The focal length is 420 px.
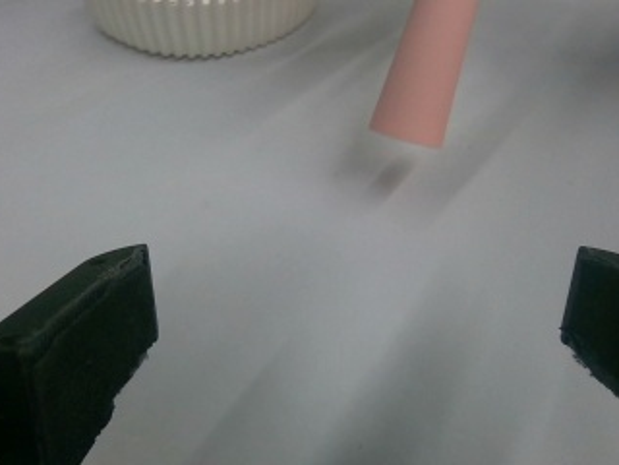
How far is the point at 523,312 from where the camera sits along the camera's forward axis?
0.156m

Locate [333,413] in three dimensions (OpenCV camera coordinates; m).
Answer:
(0.008, 0.056, 0.130)

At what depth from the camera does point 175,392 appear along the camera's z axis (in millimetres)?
131

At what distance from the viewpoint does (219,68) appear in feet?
0.770

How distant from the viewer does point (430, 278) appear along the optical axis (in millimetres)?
163

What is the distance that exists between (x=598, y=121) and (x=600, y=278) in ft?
0.670

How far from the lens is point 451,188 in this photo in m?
0.192

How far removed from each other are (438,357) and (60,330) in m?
0.118

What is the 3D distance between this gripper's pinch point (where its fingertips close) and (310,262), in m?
0.052

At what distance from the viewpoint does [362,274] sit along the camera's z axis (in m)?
0.162

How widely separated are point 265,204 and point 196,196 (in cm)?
2.9

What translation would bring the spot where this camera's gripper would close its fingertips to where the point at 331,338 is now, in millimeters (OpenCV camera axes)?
(-5, 29, 32)

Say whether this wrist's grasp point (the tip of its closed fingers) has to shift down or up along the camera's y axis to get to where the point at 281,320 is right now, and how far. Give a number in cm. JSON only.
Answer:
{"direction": "down", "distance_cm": 2.3}

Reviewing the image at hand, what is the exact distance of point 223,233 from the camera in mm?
168

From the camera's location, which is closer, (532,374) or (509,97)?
(532,374)

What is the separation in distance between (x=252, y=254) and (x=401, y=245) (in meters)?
0.060

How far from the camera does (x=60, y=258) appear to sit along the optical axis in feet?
0.512

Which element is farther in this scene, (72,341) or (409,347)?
(409,347)

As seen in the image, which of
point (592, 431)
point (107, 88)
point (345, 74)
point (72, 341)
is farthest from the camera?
point (345, 74)

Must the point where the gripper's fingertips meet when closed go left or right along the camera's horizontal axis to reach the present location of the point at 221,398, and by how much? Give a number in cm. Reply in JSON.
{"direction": "left", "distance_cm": 4.0}

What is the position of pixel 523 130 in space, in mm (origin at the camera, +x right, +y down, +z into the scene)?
(116, -55, 223)

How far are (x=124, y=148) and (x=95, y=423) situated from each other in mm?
150

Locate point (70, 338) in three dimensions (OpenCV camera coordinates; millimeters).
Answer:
(-35, 16, 63)

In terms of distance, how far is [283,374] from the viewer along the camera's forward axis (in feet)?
0.447

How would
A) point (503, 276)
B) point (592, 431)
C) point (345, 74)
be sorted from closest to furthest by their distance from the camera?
point (592, 431), point (503, 276), point (345, 74)

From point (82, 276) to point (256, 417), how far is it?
0.076 m

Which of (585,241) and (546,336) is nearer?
(546,336)
